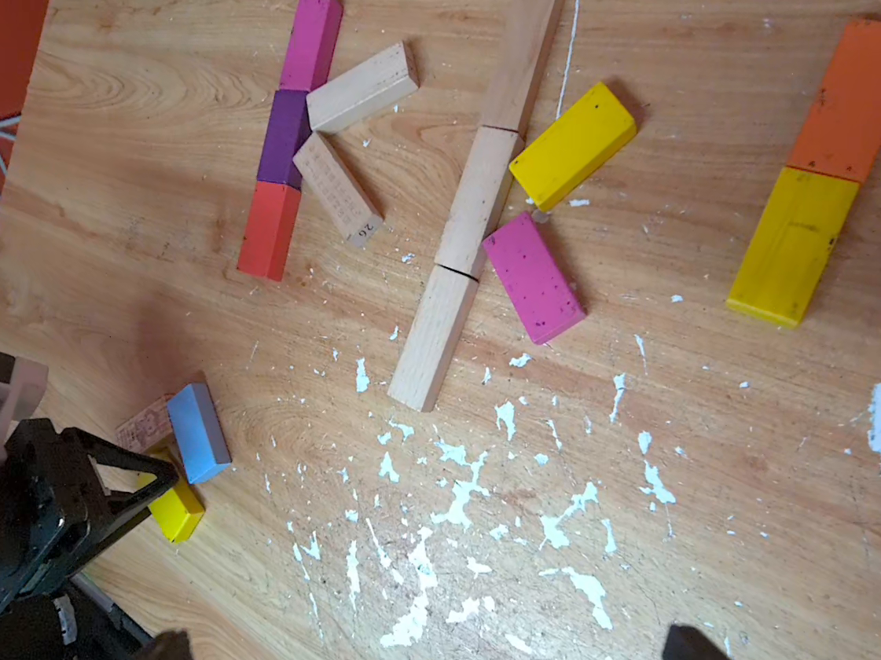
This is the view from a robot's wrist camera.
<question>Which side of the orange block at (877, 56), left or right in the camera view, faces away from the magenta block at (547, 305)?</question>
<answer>Right.</answer>
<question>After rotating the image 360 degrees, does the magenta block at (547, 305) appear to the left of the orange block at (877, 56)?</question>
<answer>Yes.</answer>
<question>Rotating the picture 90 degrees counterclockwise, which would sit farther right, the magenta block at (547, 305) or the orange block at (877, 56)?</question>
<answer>The magenta block.</answer>
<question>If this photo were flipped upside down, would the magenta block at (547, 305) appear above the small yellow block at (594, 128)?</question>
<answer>Yes.</answer>
